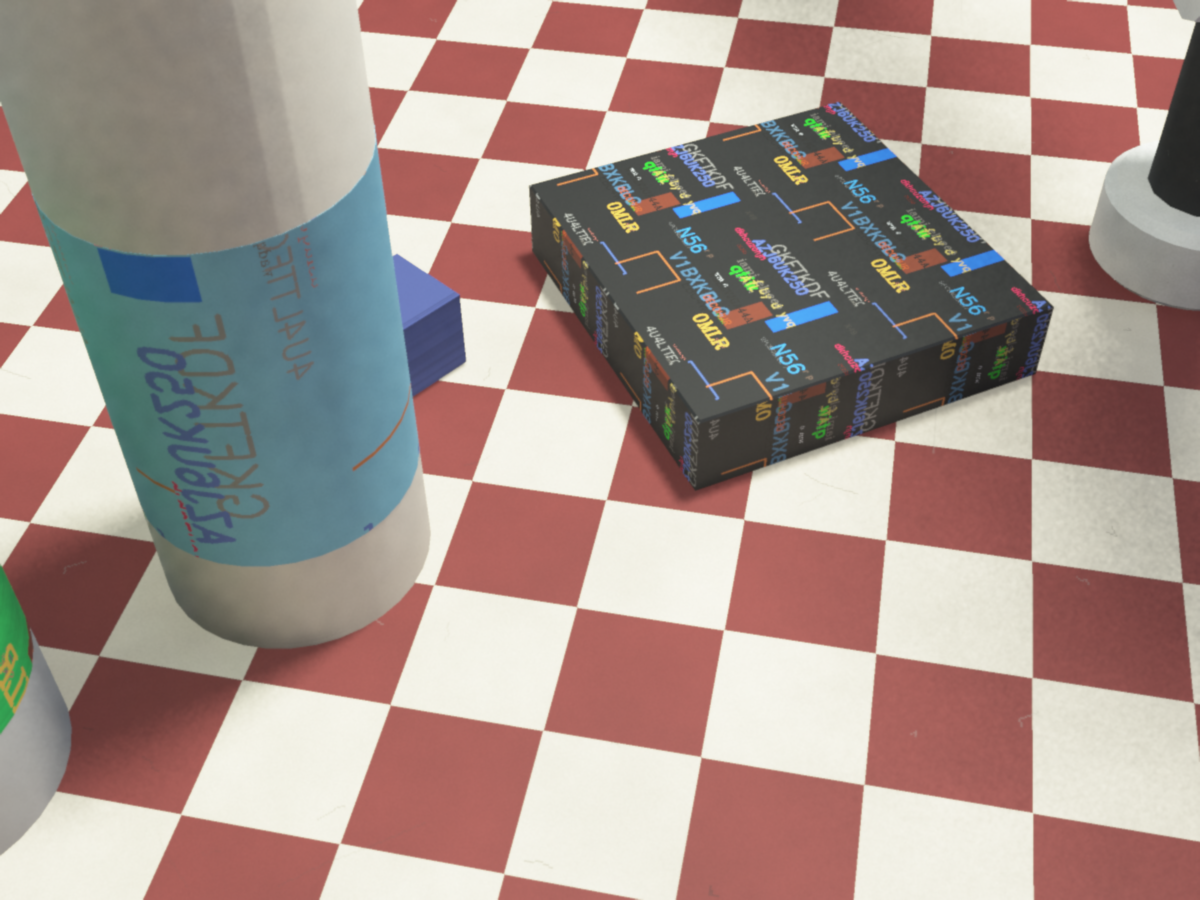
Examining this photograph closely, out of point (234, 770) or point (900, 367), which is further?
point (900, 367)

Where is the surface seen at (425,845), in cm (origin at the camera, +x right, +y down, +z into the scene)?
(-4.9, 11.1, 41.0)

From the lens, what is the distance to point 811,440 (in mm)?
511

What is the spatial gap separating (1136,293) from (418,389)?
11.10 inches

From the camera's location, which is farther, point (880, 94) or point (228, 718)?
point (880, 94)

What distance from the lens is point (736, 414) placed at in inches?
19.07

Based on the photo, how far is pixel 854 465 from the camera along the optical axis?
511mm

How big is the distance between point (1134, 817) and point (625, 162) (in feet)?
1.020

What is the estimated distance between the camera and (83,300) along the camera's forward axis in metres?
0.372

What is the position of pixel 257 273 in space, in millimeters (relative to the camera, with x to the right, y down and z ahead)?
(-84, -43, 357)

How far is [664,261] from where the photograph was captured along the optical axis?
538mm

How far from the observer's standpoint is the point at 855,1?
0.740m

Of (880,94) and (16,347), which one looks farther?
(880,94)

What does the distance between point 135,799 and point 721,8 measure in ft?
1.614

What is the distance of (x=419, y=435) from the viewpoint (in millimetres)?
524

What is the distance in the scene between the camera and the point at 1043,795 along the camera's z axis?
41.9 centimetres

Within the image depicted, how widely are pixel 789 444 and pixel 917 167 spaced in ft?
0.630

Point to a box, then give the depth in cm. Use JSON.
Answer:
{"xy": [782, 290], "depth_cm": 52.6}
